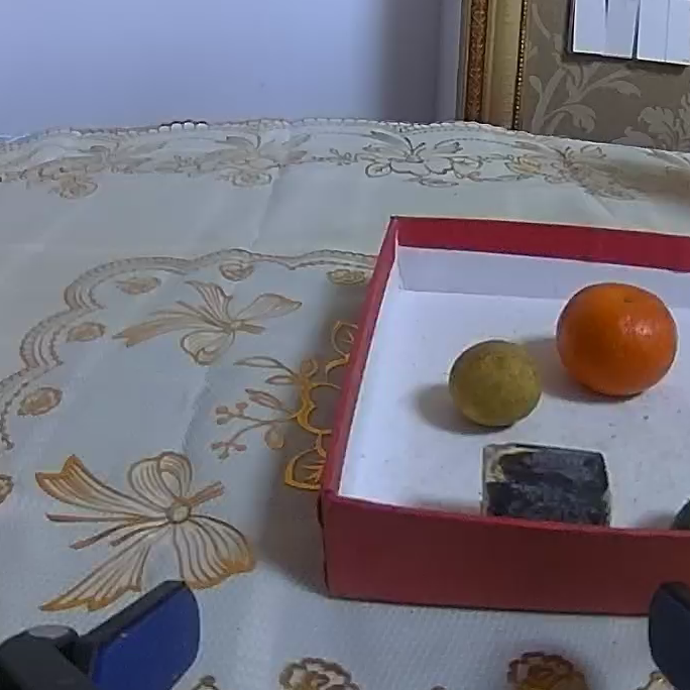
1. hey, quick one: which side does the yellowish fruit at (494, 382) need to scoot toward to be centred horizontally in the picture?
left
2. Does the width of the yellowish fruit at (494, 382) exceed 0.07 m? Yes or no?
no
